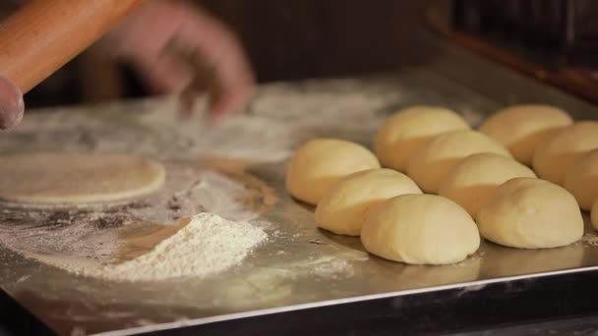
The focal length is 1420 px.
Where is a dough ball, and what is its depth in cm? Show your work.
Pixel: (420, 230)
Edges: (363, 227), (479, 235)
Size in pixels = √((479 − 363)² + (235 − 227)²) = 116 px
Physical size ≈ 7.3 cm
Distance from the camera = focal length × physical size / size in pixels = 1420 × 7.3 / 116 = 89.4 cm
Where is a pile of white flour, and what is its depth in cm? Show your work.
Pixel: (186, 252)
Edges: (70, 270), (265, 233)
Size in pixels = √((265 − 70)² + (270 − 233)²) = 198 px
Physical size ≈ 12.5 cm
Distance from the camera = focal length × physical size / size in pixels = 1420 × 12.5 / 198 = 89.6 cm
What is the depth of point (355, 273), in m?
0.872
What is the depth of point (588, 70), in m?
1.156
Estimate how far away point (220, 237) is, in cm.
90.7
